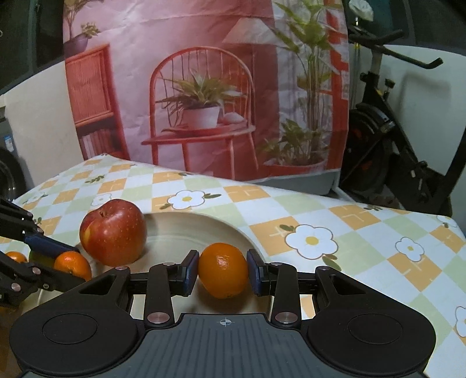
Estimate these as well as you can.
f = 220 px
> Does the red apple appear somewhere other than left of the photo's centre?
no
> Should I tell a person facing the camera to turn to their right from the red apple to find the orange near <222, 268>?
no
